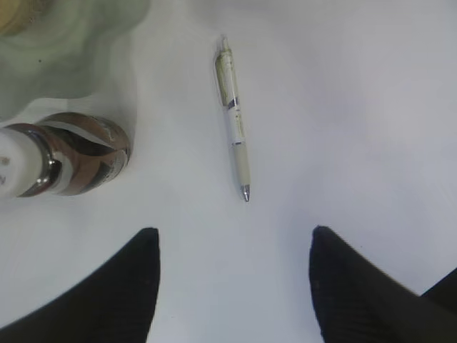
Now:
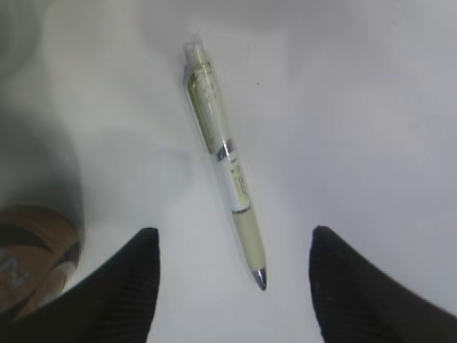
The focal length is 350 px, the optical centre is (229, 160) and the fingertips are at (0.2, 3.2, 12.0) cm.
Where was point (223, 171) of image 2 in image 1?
[230, 116]
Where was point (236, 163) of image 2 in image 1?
[239, 112]
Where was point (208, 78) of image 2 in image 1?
[229, 58]
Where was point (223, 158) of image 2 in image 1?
[232, 107]
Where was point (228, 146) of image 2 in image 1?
[236, 100]
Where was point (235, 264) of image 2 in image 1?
[229, 182]
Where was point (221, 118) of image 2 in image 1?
[233, 82]
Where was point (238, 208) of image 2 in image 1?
[236, 140]
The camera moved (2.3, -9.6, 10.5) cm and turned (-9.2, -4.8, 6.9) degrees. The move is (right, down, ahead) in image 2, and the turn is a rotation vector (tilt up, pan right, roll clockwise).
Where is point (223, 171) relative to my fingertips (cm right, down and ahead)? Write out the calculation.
Same point in image 1: (230, 116)
Lens distortion: small
Corrected for the turn = (230, 116) rotated by (9.2, 4.8, -6.9) degrees = (251, 55)
Shift in y = 55 - 171 = -116 px
Pixels from centre = 55 - 160 = -105 px
Depth = (focal length * move down - pixels from centre * move ahead) / shift = (350 * (-9.6) - (-105) * 10.5) / (-116) = (-3360 - (-1102.5)) / (-116) = -2257.5 / (-116) = 19.5 cm
Right of the camera = (x - centre x) * depth / focal length = (223 - 229) * 19.5 / 350 = -0.3 cm
Down from the camera = (y - centre y) * depth / focal length = (171 - 160) * 19.5 / 350 = 0.6 cm
Offset = (right, down, depth) - fingertips = (-0.3, 0.6, 19.5) - (0.2, 3.2, 12.0) = (-0.5, -2.6, 7.5) cm
If I closed now, would that point be between the fingertips? no
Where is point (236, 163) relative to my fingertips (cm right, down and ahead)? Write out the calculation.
Same point in image 1: (239, 112)
Lens distortion: small
Corrected for the turn = (239, 112) rotated by (9.2, 4.8, -6.9) degrees = (260, 50)
Shift in y = 50 - 163 = -113 px
Pixels from centre = 50 - 160 = -110 px
Depth = (focal length * move down - pixels from centre * move ahead) / shift = (350 * (-9.6) - (-110) * 10.5) / (-113) = (-3360 - (-1155)) / (-113) = -2205 / (-113) = 19.5 cm
Right of the camera = (x - centre x) * depth / focal length = (236 - 229) * 19.5 / 350 = 0.4 cm
Down from the camera = (y - centre y) * depth / focal length = (163 - 160) * 19.5 / 350 = 0.2 cm
Offset = (right, down, depth) - fingertips = (0.4, 0.2, 19.5) - (0.2, 3.2, 12.0) = (0.2, -3.0, 7.5) cm
If I closed now, would that point be between the fingertips? no
